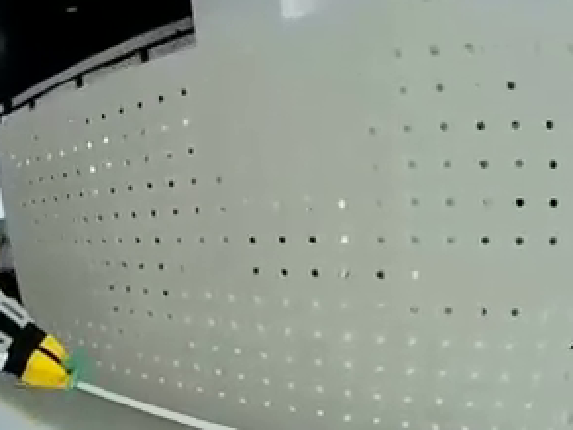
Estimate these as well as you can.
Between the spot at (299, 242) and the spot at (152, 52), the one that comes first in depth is the spot at (299, 242).
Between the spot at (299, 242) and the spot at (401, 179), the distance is 9.3 cm.
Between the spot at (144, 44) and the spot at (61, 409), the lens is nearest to the spot at (61, 409).
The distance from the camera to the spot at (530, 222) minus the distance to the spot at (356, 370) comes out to -6.6 cm.
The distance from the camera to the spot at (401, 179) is 28.4 cm.
